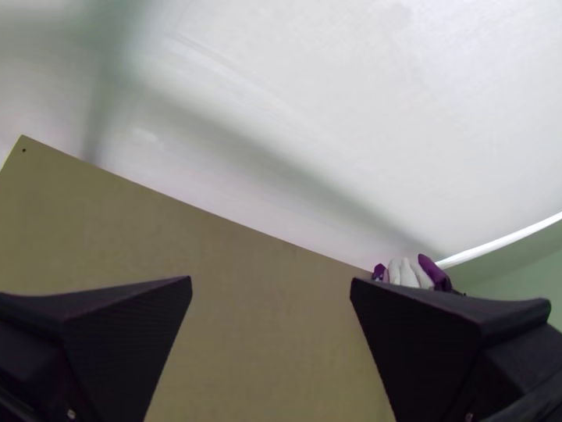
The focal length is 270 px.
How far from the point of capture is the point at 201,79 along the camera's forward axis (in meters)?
0.345

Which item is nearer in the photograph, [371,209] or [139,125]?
[139,125]

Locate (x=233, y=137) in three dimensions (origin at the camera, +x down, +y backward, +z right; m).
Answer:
(-0.128, -0.455, -0.082)

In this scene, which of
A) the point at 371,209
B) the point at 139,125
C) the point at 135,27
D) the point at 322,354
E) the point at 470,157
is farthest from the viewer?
the point at 371,209

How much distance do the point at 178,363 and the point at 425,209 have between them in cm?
68.3

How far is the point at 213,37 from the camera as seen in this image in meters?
0.285

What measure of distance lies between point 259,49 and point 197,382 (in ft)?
1.609

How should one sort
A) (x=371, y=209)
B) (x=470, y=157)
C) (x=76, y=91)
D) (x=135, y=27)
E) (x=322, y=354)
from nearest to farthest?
(x=135, y=27) → (x=76, y=91) → (x=470, y=157) → (x=322, y=354) → (x=371, y=209)

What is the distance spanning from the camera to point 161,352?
0.077m

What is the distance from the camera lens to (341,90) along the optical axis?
1.189 ft

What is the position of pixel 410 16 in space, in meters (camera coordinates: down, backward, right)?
(-0.243, -0.243, 0.166)

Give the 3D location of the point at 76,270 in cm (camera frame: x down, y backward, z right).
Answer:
(8.3, -29.5, -29.1)

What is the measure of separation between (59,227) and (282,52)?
1.319ft

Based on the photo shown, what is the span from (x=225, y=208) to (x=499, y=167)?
2.265ft

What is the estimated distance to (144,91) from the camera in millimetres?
351

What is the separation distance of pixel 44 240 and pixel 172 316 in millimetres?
354

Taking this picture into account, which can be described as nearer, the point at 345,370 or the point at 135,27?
the point at 135,27

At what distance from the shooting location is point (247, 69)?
0.334m

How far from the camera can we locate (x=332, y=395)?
50.1 cm

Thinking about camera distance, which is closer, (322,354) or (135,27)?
(135,27)

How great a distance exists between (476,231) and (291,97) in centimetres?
86.8

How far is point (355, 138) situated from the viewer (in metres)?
0.451

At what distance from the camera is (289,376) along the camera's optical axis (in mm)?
458
